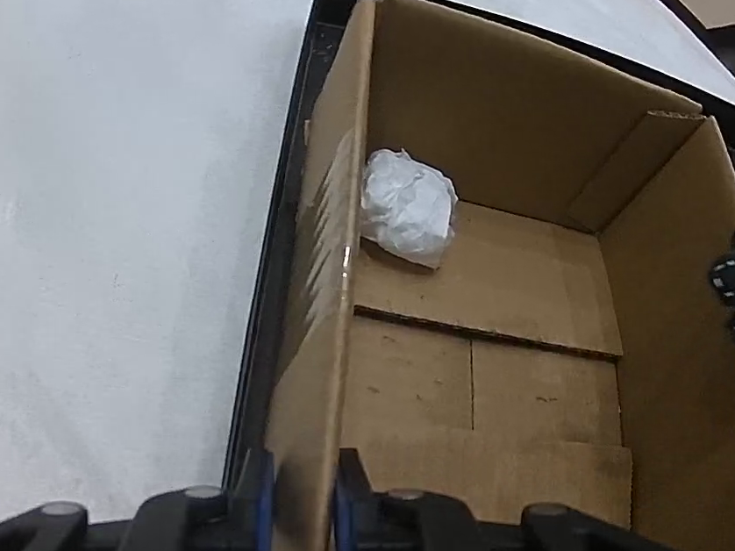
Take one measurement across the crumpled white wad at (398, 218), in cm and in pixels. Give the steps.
True span ≈ 3.9 cm
Opposite edges: (381, 250), (429, 165)
Span in the image = √((429 − 381)² + (250 − 165)²) = 98 px
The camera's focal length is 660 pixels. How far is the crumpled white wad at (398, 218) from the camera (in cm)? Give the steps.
Depth = focal length × true span ÷ span in the image = 660 × 3.9 ÷ 98 = 26.3 cm
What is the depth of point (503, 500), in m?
0.22
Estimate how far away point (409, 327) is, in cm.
25.6
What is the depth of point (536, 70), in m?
0.22
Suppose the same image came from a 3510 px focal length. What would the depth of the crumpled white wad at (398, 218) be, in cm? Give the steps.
Depth = focal length × true span ÷ span in the image = 3510 × 3.9 ÷ 98 = 139.7 cm
